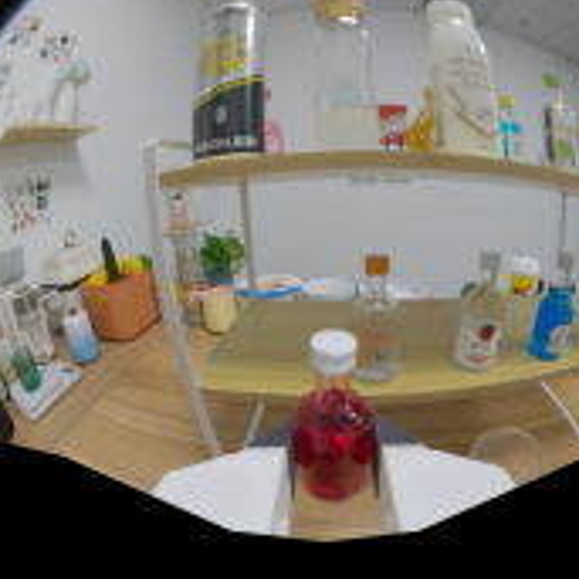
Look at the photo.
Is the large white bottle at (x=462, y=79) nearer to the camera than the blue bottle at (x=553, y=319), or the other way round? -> The large white bottle.
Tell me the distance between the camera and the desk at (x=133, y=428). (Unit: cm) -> Approximately 37.2 cm.
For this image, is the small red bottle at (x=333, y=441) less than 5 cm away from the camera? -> No.
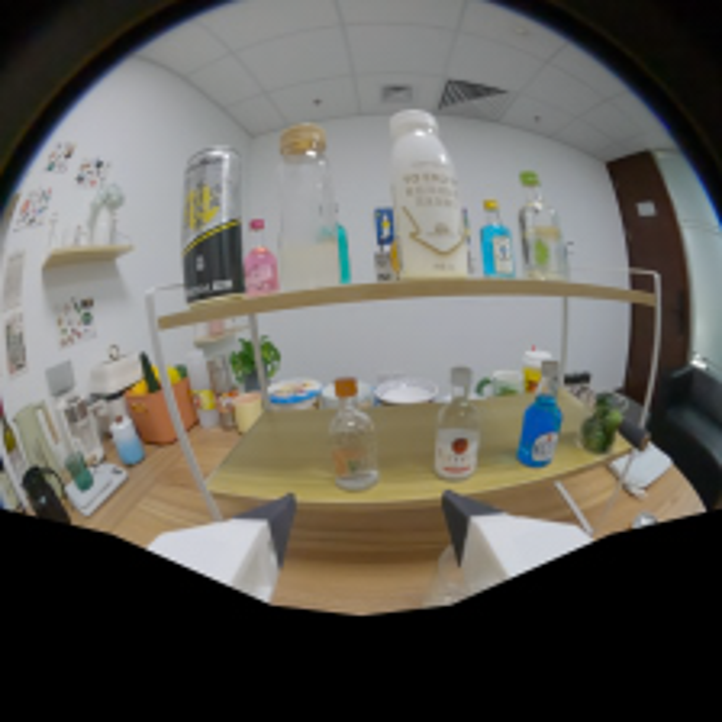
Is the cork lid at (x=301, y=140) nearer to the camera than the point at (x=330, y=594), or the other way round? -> The cork lid at (x=301, y=140).
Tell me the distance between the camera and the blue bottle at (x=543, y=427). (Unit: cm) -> Approximately 20.6 cm.
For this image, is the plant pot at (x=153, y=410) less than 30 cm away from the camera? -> No.
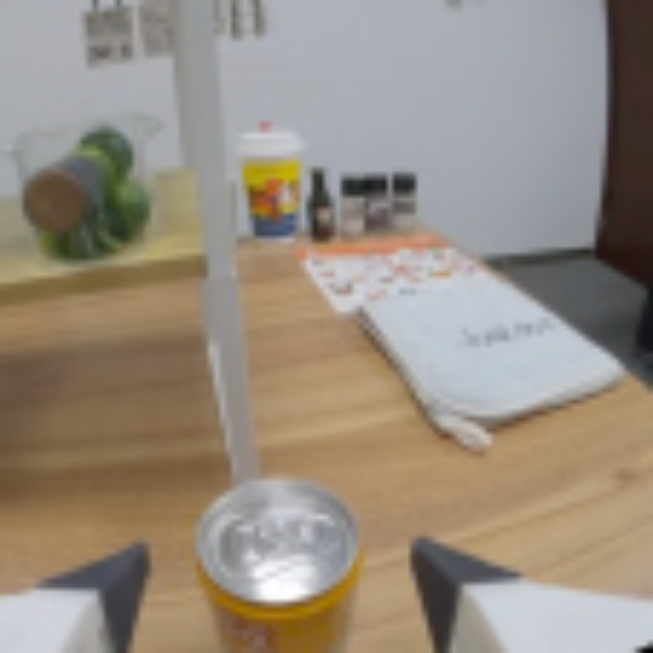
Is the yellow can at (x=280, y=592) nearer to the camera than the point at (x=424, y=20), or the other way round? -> The yellow can at (x=280, y=592).
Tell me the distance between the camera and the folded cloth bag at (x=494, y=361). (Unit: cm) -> Approximately 38.1 cm.
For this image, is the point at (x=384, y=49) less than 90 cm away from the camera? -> No.
